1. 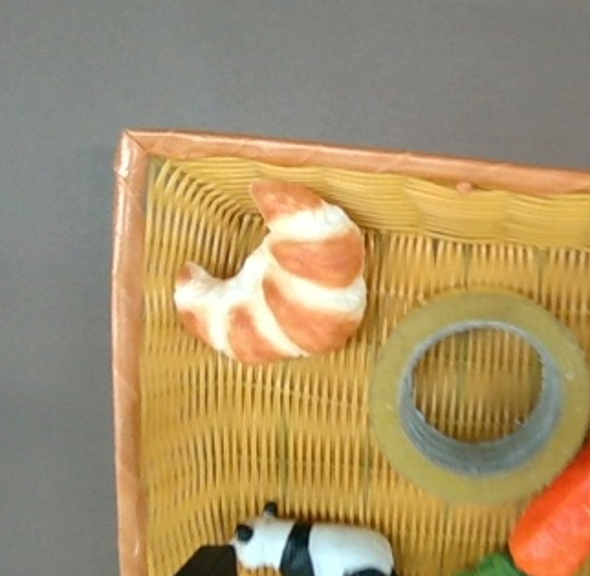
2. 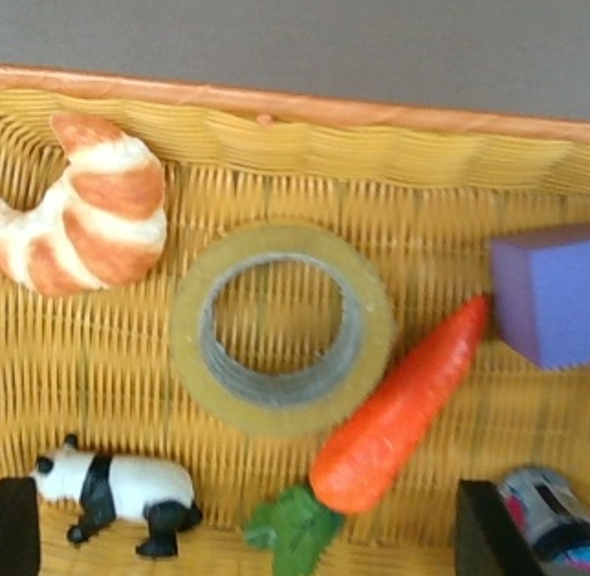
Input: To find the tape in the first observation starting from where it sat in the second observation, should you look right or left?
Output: right
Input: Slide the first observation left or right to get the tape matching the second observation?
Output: left
